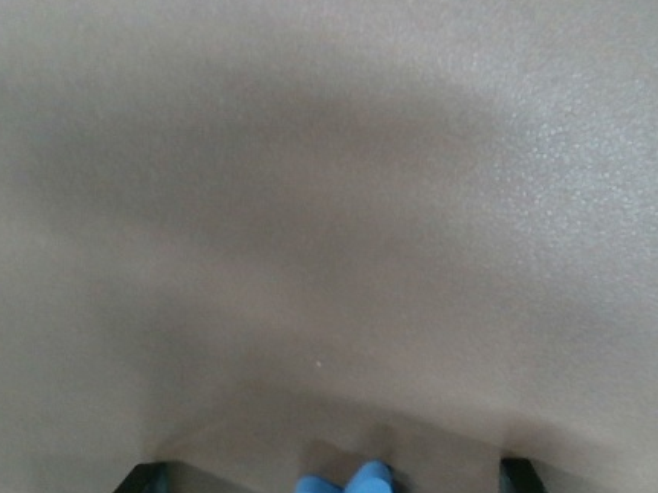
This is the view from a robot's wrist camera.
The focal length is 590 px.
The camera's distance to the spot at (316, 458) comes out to 14.5 centimeters.
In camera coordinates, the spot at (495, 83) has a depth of 12.6 centimeters.
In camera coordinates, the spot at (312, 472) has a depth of 14.5 centimeters.
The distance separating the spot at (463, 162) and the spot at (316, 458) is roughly 8.0 centimeters.
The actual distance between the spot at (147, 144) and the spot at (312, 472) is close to 8.7 centimeters.
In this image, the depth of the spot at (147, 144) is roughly 13.7 centimeters.
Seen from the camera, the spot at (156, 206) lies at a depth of 13.9 centimeters.
